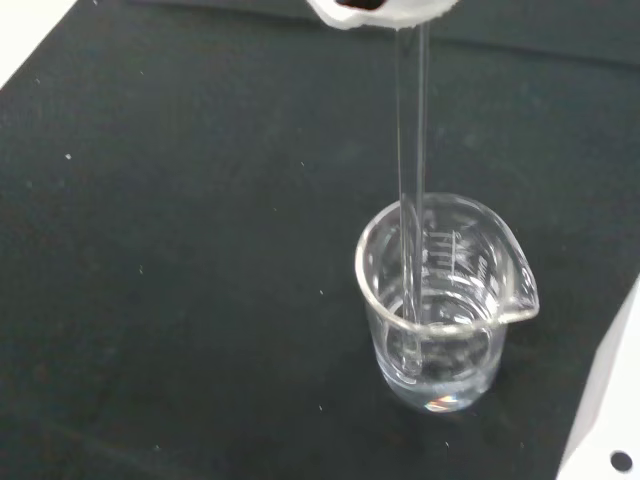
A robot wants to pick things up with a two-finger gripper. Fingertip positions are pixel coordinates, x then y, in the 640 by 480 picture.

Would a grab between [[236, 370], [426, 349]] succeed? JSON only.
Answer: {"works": false, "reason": "finger_hits_object"}

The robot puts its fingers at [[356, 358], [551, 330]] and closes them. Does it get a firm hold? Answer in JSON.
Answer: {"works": true}

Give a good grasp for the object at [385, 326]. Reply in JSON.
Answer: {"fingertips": [[343, 281], [545, 293]]}

